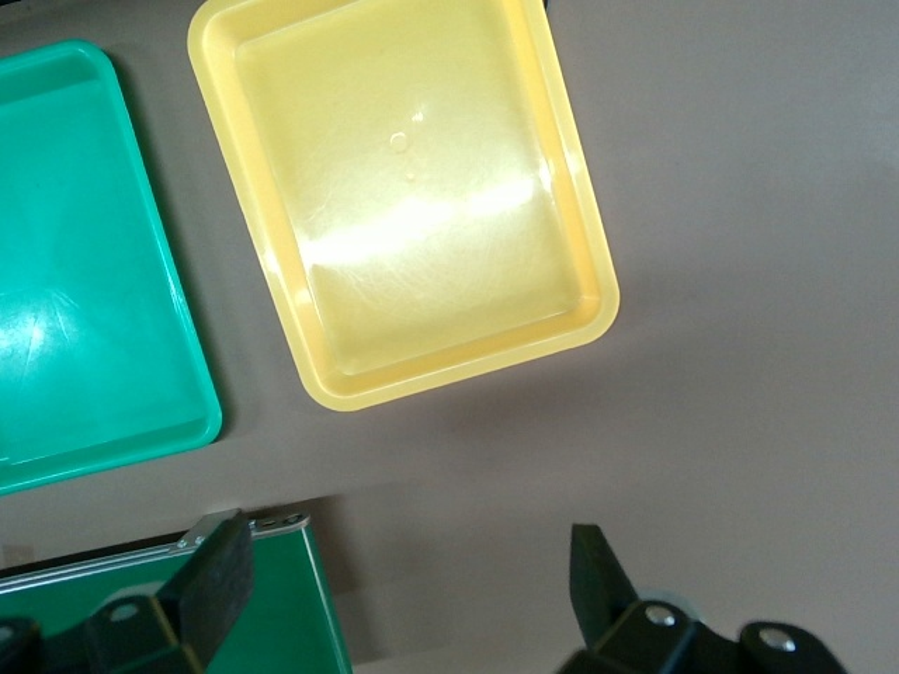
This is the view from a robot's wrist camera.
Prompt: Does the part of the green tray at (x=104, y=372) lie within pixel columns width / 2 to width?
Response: No.

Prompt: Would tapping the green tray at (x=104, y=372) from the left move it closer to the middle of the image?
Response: Yes.

